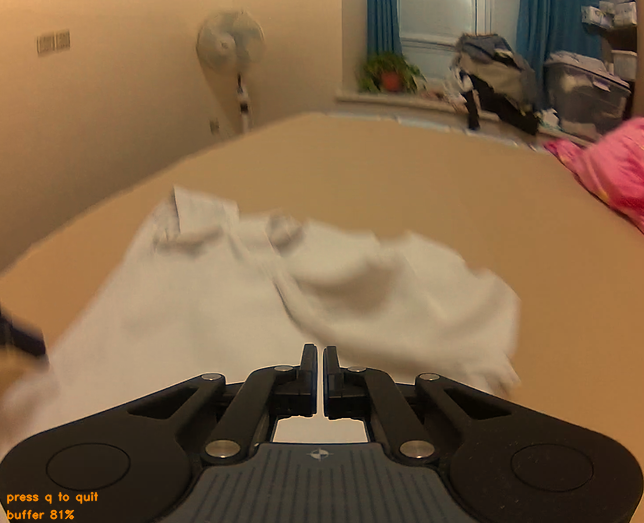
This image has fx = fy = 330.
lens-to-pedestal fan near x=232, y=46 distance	1.59 meters
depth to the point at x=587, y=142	1.33 meters
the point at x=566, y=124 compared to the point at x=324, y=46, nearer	the point at x=566, y=124
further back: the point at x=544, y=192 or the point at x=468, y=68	the point at x=468, y=68
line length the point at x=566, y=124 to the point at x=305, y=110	1.64 meters
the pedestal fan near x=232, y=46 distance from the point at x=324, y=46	0.56 meters
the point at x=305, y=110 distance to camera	2.00 meters
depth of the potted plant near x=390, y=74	1.97 meters
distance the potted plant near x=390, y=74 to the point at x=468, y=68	0.55 meters
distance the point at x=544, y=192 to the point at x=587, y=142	1.20 meters
